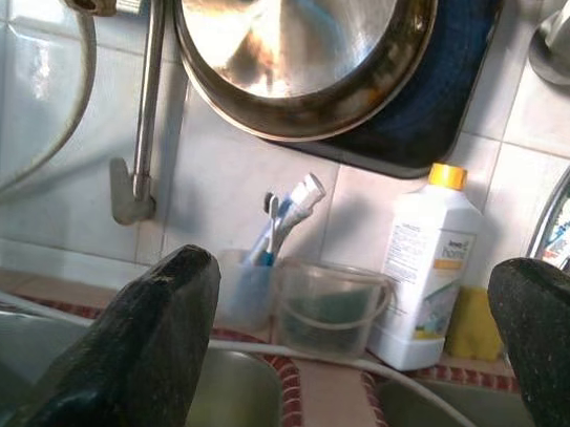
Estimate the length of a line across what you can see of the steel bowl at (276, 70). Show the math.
Physical size ≈ 24.2 cm
Edges: (186, 70), (413, 70)
Apparent size = 413 − 186 = 227 px
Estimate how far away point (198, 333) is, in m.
0.087
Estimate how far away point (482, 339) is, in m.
0.537
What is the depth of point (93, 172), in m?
0.487
